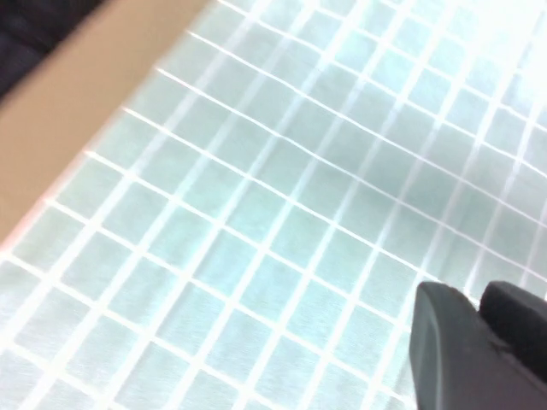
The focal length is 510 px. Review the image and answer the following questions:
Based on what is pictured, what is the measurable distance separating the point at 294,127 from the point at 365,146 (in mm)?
63

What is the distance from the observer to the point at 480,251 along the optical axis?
0.42 metres

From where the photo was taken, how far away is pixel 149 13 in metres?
0.35

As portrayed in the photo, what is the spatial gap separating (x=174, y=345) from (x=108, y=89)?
0.604 ft

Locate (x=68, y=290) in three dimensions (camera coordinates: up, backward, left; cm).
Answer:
(-5.4, -35.7, 13.8)

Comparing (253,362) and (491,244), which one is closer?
(253,362)

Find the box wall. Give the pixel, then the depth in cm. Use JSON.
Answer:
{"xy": [76, 111], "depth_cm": 33.7}

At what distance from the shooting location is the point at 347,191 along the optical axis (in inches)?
16.65

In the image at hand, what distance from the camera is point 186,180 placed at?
40.2 centimetres

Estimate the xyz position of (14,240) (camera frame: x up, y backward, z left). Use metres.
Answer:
(-0.020, -0.362, 0.178)

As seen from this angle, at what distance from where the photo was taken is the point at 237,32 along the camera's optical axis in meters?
0.46

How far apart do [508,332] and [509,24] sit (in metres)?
0.51

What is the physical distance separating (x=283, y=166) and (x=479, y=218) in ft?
0.56

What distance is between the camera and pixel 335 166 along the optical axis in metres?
0.43

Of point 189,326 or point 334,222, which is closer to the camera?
point 189,326

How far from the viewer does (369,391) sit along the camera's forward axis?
1.203 ft

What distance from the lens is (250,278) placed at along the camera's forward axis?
1.253 feet

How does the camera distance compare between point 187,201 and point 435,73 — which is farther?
point 435,73
